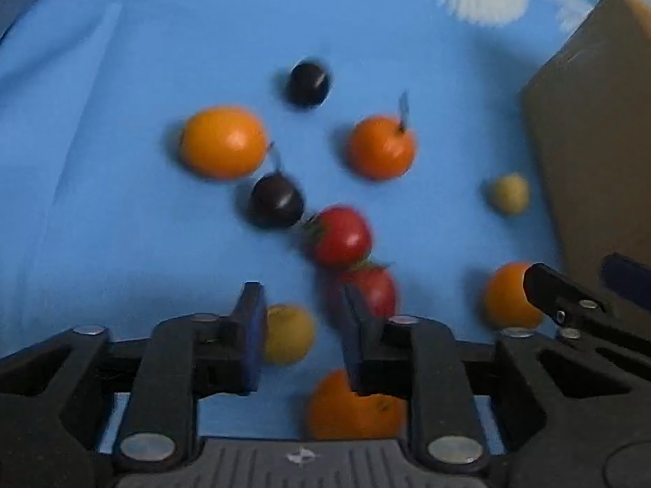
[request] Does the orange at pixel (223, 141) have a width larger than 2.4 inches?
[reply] No
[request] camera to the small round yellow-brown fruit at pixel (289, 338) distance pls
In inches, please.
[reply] The small round yellow-brown fruit at pixel (289, 338) sits about 8.1 inches away.
